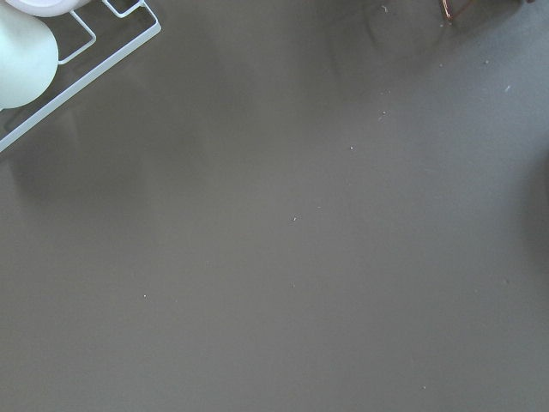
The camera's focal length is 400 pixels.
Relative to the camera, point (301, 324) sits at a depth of 389 mm.
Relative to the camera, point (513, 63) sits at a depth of 409 mm.
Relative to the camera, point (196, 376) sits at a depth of 381 mm.
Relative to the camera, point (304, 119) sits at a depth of 394 mm.
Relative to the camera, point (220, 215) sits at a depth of 387 mm.
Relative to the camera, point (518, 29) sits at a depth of 411 mm.
